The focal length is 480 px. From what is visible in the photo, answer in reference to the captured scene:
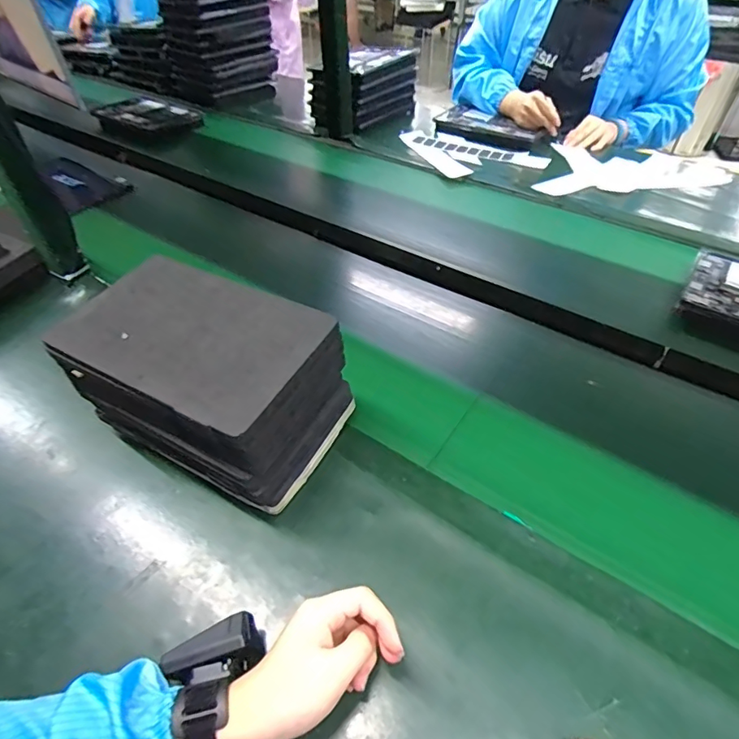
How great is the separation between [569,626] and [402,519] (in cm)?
16.5

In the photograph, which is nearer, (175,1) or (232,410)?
(232,410)

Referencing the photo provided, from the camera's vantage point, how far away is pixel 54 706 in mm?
324

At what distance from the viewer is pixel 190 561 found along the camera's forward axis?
45.5cm

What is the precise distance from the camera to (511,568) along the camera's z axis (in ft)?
1.40

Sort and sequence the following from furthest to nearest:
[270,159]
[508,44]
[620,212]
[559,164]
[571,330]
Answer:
[270,159]
[508,44]
[559,164]
[620,212]
[571,330]

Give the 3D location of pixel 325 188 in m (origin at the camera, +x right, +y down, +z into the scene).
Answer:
(-0.107, -0.438, 1.165)

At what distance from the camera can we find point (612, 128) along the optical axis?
3.660 feet

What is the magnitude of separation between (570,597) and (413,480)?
172 millimetres

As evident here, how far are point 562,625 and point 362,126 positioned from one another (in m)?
1.09

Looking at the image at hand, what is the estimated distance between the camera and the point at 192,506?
0.50m

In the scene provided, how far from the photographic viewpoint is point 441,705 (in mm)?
370

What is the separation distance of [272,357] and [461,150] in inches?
34.33

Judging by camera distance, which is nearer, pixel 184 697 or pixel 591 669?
pixel 184 697

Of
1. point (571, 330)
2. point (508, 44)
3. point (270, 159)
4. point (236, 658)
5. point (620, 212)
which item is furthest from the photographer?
point (270, 159)

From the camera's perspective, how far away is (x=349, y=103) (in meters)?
1.06

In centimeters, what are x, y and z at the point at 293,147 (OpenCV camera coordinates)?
(-25.4, -74.3, 160.6)

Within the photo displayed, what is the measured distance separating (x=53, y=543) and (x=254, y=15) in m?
1.34

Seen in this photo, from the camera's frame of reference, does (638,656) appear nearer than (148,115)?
Yes

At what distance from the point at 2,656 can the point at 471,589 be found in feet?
1.33

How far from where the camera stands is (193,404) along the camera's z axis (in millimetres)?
409

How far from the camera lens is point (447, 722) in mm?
363

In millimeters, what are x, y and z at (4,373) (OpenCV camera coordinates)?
(-494, 5, 650)
